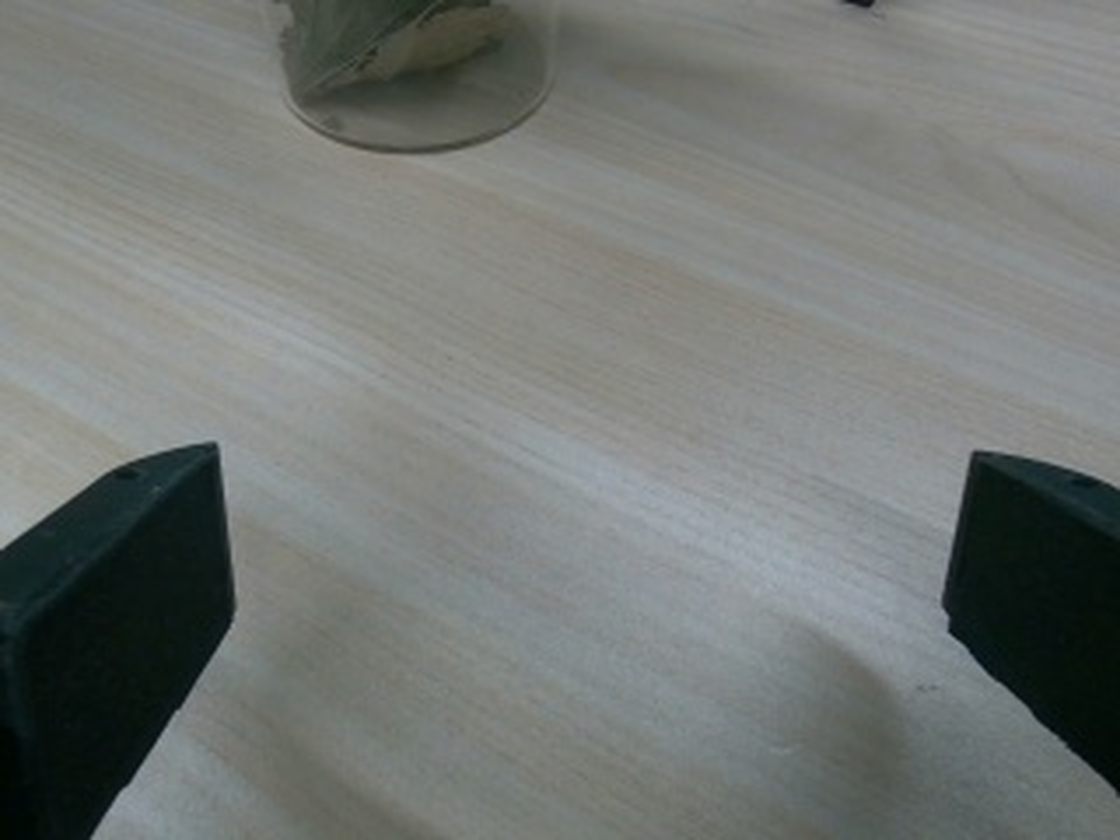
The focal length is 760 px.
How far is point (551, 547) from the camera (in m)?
0.116
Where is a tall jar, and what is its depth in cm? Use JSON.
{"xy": [418, 75], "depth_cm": 15.4}
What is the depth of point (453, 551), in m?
0.115
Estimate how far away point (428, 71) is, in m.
0.154
